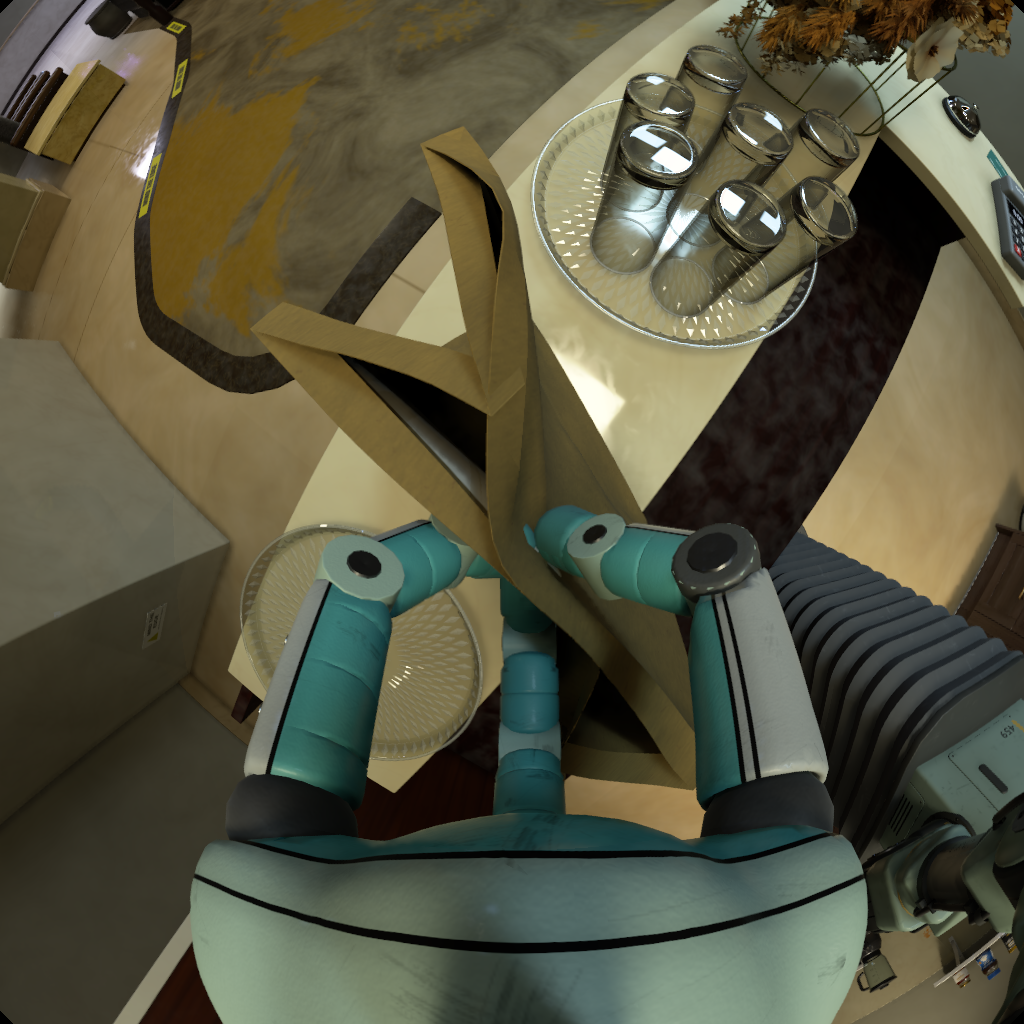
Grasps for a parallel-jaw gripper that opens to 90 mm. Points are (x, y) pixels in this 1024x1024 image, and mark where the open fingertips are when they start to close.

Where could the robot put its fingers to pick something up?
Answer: [[780, 120], [848, 184]]

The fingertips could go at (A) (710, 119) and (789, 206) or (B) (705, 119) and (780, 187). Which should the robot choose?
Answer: B

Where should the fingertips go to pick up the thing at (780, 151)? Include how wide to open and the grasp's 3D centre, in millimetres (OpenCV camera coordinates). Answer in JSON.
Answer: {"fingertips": [[704, 122], [786, 179]], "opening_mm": 72, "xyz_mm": [168, -260, 199]}

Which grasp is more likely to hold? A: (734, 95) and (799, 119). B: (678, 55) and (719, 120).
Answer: B

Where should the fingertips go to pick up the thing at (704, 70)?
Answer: [[666, 68], [746, 105]]

